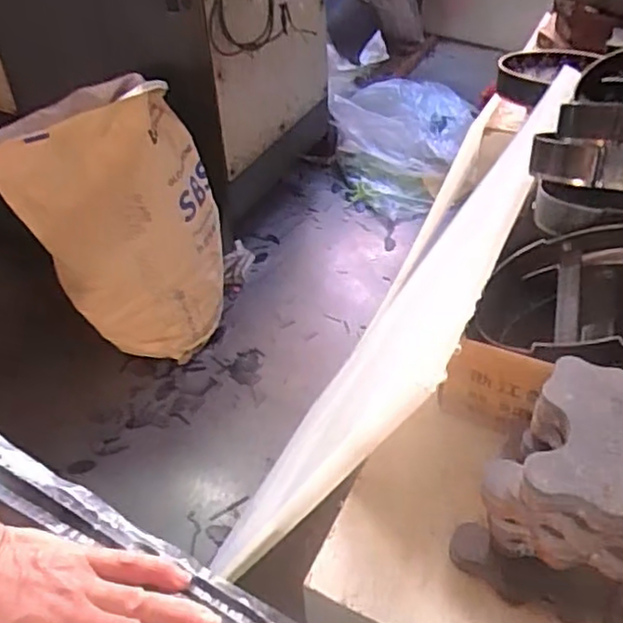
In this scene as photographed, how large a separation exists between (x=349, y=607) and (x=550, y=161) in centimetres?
37.3

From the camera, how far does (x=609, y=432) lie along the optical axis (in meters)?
0.374

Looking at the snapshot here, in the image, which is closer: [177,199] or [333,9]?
[177,199]

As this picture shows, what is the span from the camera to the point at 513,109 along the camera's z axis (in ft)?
2.702

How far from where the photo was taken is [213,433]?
1408 mm

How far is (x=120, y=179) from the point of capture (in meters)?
1.290

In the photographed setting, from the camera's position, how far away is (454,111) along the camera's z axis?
211.6cm

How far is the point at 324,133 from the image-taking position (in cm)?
212.8

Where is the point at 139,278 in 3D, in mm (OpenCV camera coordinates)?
(-372, -73, 1389)

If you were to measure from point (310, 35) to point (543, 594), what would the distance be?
1436 mm

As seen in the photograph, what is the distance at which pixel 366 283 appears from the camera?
1721mm

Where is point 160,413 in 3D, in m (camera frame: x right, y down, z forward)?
(-0.336, 0.224, 1.440)

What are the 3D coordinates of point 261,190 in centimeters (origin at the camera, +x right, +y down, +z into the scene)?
(-15.4, -37.5, 197.0)

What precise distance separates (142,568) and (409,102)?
1959 millimetres

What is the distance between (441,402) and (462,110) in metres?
1.780

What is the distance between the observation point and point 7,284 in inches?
79.49

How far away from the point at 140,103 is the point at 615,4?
33.51 inches

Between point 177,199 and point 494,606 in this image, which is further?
point 177,199

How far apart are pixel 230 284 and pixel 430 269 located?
783 mm

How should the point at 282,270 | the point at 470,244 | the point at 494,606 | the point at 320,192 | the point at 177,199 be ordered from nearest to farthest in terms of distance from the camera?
the point at 494,606 → the point at 470,244 → the point at 177,199 → the point at 282,270 → the point at 320,192

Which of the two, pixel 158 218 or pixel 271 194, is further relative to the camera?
pixel 271 194

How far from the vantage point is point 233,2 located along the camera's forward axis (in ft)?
4.226

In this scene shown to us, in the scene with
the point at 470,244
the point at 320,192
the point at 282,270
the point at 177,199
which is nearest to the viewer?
the point at 470,244
